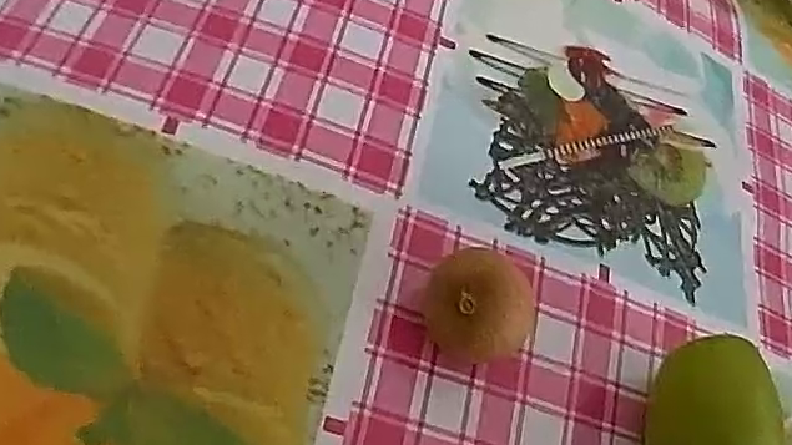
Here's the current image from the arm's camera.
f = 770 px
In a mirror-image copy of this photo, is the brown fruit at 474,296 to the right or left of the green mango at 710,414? right
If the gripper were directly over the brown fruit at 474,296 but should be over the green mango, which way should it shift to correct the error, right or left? right
